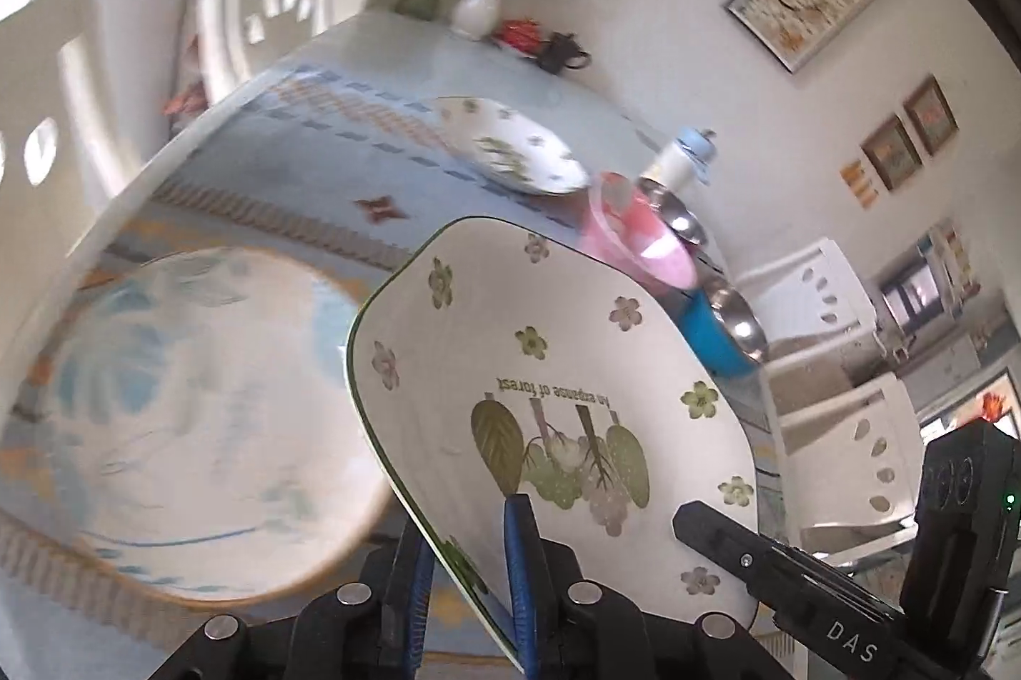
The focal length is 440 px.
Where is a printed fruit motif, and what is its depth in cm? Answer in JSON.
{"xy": [498, 433], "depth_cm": 15.2}
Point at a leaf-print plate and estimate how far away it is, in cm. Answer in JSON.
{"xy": [509, 147], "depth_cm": 48.4}
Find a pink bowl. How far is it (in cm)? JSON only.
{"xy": [621, 208], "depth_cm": 43.7}
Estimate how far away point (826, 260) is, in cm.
94.8
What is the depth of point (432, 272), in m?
0.150
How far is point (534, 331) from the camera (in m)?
0.188
